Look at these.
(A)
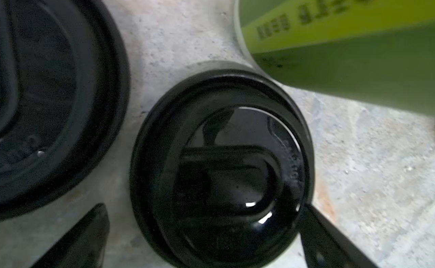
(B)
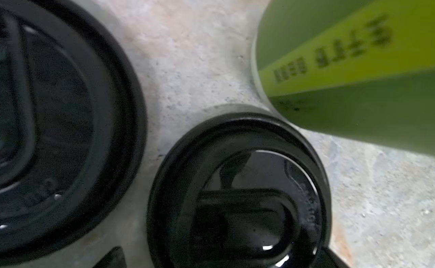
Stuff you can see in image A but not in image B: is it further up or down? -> Down
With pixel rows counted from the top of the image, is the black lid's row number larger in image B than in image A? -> Yes
